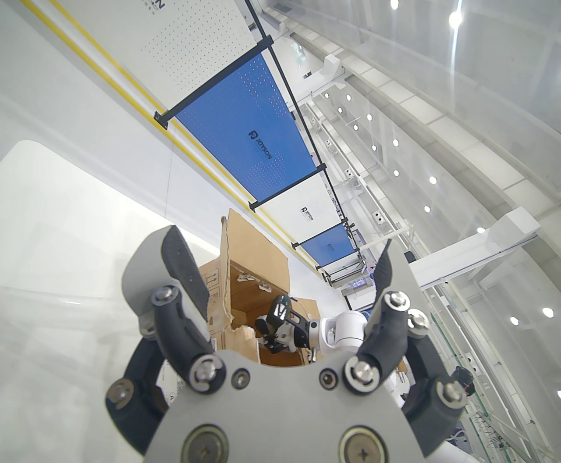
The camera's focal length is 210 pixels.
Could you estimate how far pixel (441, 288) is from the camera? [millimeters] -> around 6392 millimeters
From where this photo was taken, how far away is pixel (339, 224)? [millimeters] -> around 3797 millimeters
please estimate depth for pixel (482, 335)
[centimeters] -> around 586.9 centimeters
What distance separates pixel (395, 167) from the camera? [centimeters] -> around 725.4 centimeters
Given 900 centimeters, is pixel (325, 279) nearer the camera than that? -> yes
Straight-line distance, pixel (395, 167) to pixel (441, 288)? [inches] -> around 167.8 inches
